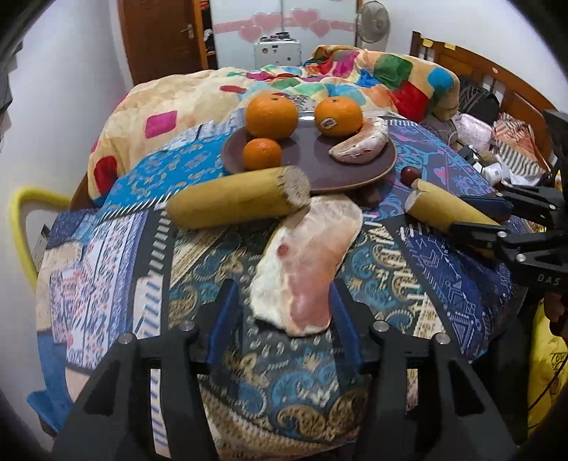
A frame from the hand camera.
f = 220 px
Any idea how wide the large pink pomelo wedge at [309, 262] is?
4.7 centimetres
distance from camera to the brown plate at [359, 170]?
20.2 centimetres
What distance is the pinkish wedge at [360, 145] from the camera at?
19.8 centimetres
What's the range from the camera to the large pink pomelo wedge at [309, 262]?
13.2 centimetres
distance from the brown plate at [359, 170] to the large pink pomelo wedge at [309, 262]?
12.0 centimetres
